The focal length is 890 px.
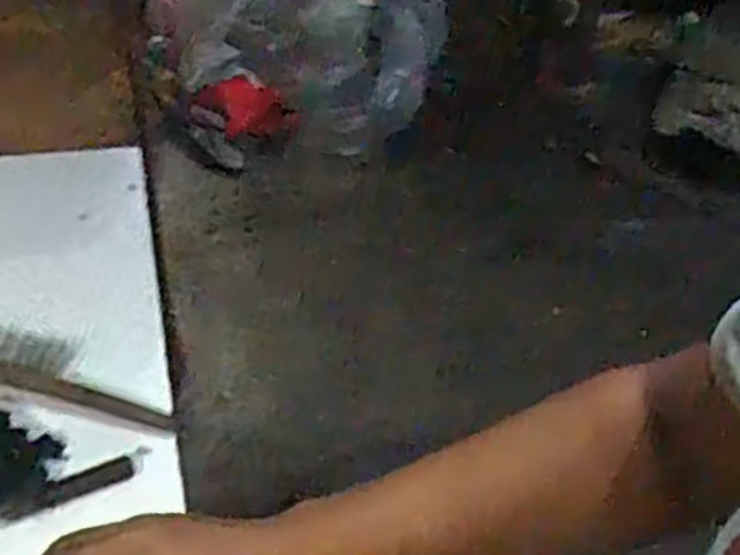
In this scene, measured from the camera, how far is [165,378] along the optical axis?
2.594ft

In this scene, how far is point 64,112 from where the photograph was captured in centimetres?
90.4

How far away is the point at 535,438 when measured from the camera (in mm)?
452

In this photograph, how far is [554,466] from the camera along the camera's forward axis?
44.0cm

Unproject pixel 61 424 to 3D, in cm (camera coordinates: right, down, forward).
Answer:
(-25.6, 12.1, 75.3)

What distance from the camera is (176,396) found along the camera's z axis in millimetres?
783

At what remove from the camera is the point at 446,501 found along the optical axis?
0.452 metres

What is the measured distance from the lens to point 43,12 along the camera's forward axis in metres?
0.808

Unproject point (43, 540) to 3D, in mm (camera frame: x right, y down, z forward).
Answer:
(-253, 204, 708)

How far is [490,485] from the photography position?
1.470ft

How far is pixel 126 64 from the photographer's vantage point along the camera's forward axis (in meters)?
0.862

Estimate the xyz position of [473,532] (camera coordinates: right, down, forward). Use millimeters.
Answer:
(51, 125, 445)

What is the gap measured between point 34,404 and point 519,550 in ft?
1.553
